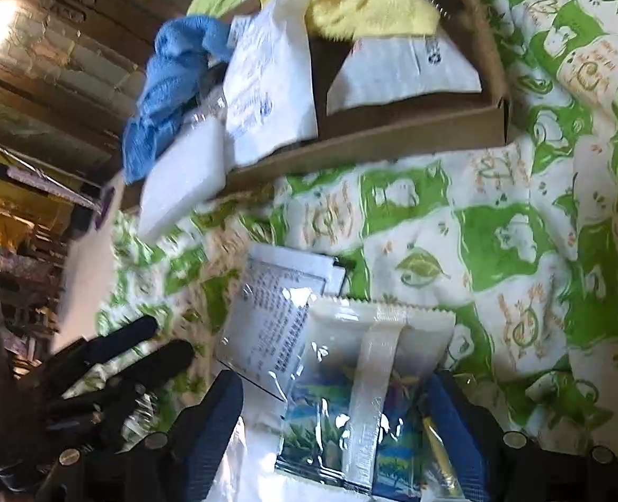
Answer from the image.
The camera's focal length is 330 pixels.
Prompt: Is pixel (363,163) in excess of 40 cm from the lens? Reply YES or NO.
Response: NO

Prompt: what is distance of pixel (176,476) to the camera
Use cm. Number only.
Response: 6.1

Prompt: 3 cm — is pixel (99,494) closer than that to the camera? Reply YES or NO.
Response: NO

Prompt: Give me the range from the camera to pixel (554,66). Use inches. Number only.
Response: 3.8

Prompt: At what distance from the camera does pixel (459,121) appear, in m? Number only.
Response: 0.119

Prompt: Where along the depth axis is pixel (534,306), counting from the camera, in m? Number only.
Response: 0.096

